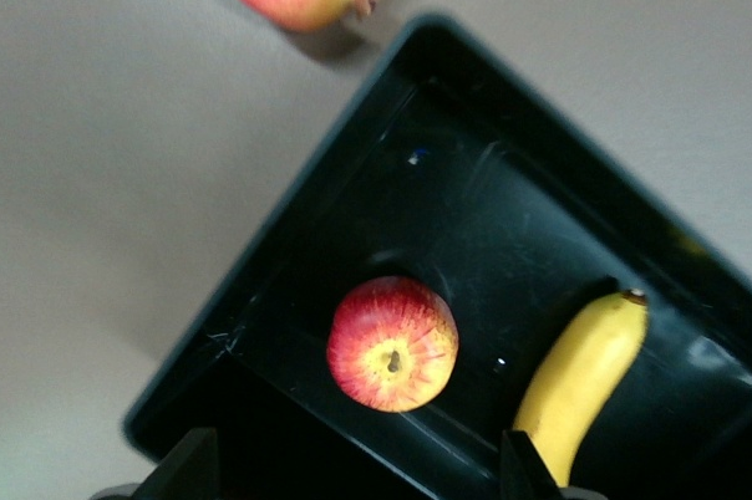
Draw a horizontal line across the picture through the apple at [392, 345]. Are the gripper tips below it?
Yep.
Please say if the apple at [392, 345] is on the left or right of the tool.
right
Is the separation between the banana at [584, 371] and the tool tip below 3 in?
Nope.
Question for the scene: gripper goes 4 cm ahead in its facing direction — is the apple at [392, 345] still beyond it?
Yep.
